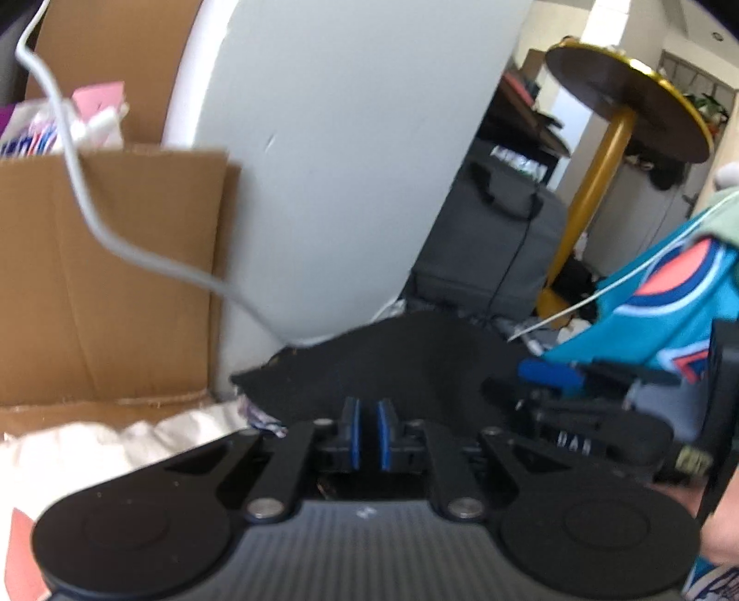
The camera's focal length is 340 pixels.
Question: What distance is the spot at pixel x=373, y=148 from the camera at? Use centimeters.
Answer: Around 24.0 cm.

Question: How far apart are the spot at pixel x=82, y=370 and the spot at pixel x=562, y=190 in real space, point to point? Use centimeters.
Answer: They're about 202.3 cm apart.

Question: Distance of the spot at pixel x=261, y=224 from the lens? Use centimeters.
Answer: I'd estimate 23.5 cm.

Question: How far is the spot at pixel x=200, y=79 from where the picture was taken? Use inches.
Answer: Depth: 6.0 in.

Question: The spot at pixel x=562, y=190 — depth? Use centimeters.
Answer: Somewhere near 153.3 cm.

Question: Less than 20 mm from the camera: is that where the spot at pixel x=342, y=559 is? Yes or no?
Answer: No.

